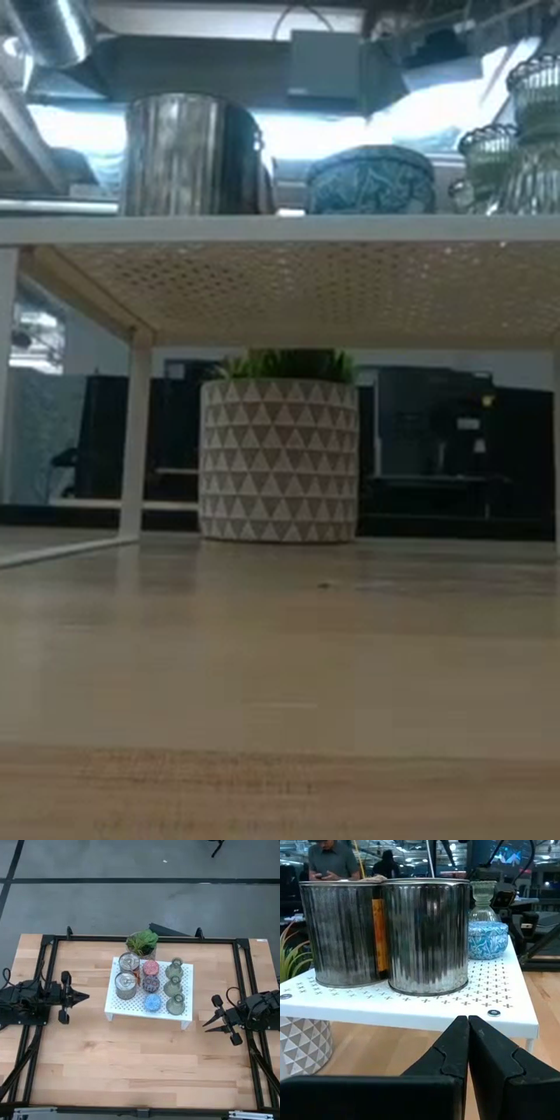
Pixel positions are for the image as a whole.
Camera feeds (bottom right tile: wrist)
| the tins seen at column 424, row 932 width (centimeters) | 6.5 |
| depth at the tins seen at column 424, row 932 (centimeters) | 19.1 |
